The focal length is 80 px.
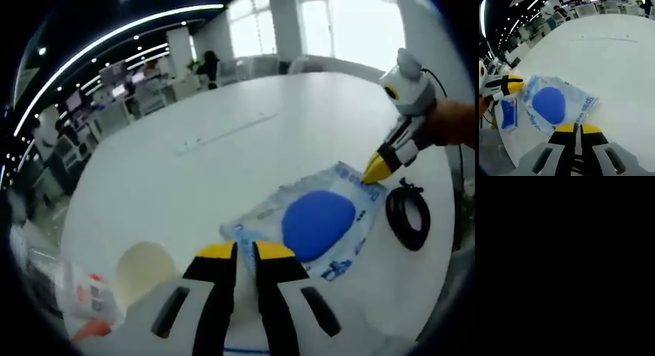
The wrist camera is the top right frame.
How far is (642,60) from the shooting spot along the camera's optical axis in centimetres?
13.2

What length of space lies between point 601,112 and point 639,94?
0.267 ft

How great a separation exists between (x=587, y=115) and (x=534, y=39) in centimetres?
527.2

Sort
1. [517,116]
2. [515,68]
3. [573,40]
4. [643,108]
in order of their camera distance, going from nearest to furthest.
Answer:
[643,108], [517,116], [515,68], [573,40]

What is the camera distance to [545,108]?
0.598ft

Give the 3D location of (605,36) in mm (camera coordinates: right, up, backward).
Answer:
(144, 202, -249)

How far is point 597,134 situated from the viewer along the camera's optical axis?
0.253ft

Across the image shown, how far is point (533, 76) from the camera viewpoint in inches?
9.86

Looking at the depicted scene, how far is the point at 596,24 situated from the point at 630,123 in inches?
20.42

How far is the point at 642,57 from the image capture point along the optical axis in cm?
13.6

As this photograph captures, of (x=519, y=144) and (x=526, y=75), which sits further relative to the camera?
(x=526, y=75)

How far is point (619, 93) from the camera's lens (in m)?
0.13

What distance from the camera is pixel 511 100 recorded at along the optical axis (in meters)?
0.30

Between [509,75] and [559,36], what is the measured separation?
42.4 centimetres

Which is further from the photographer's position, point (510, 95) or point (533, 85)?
point (510, 95)

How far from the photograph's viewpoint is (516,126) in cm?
21.3

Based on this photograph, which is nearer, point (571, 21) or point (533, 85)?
point (533, 85)

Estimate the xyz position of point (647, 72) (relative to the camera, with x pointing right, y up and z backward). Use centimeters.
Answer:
(17.8, 3.6, -11.4)

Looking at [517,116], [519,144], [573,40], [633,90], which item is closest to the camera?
[633,90]

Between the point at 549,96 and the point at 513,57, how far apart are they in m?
2.01

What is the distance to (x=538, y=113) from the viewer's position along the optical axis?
0.19 metres

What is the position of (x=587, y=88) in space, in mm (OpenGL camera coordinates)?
(44, -2, -170)

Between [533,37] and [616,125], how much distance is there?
5.60 m
